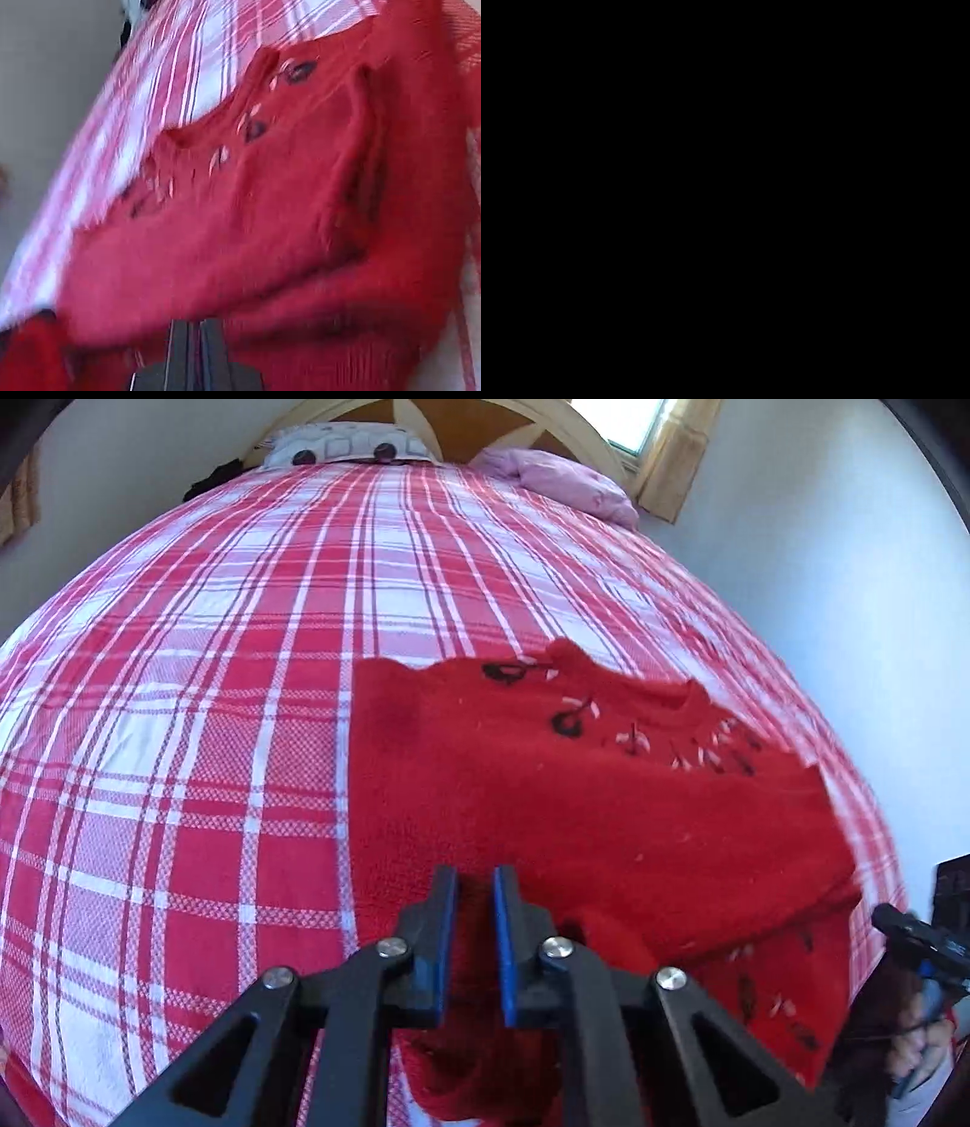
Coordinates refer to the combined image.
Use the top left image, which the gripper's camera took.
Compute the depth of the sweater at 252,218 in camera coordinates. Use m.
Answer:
0.197 meters
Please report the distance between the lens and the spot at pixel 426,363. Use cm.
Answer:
11.2 centimeters
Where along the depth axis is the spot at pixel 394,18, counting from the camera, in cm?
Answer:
17.6 centimeters
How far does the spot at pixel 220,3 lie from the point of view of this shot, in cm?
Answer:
57.2 centimeters
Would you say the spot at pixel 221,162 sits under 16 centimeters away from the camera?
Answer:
No
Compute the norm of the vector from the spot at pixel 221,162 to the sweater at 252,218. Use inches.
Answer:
3.8 inches
